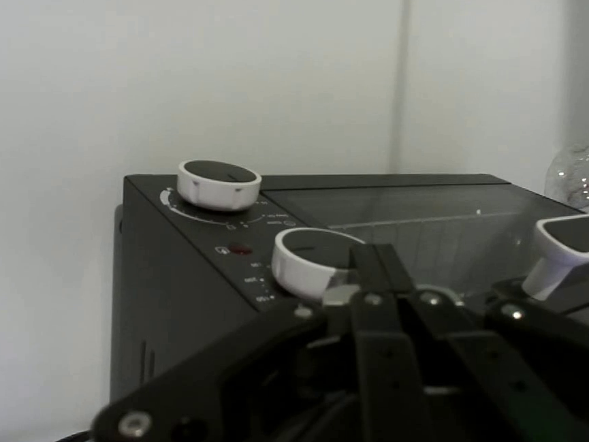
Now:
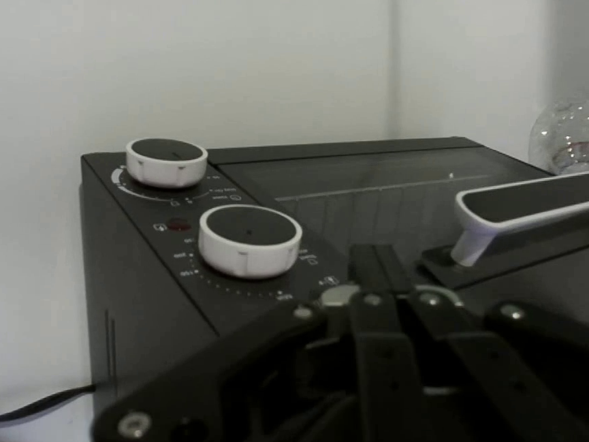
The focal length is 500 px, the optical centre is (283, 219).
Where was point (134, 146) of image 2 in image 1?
[187, 167]
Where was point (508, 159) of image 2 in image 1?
[538, 197]
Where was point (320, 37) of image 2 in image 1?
[358, 68]
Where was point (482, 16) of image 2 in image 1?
[507, 57]
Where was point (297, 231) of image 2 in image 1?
hidden
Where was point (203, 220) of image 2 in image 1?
[279, 242]
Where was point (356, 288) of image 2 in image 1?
on the gripper
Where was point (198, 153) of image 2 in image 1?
[252, 176]
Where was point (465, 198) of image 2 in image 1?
[546, 226]
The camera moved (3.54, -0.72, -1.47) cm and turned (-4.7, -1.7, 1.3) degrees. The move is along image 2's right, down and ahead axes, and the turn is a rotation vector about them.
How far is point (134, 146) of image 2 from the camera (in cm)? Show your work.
Match in image 1: (187, 167)
Lens distortion: small
Without the rotation = (187, 167) rotated by (4.7, 1.7, -1.3) degrees = (200, 128)
Disparity in x = 200 - 134 = 66 px
Pixels from centre = 200 - 283 = -83 px
Depth = (focal length × move right - pixels from centre × move ahead) / disparity = (500 × 3.54 - (-83) × (-1.47)) / 66 = (1770 - 122.01) / 66 = 1647.99 / 66 = 25.0 cm
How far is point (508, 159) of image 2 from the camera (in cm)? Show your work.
Match in image 1: (538, 197)
Lens distortion: small
Without the rotation = (538, 197) rotated by (4.7, 1.7, -1.3) degrees = (558, 149)
Disparity in x = 558 - 508 = 50 px
Pixels from centre = 558 - 283 = 275 px
Depth = (focal length × move right - pixels from centre × move ahead) / disparity = (500 × 3.54 - 275 × (-1.47)) / 50 = (1770 - (-404.25)) / 50 = 2174.25 / 50 = 43.5 cm
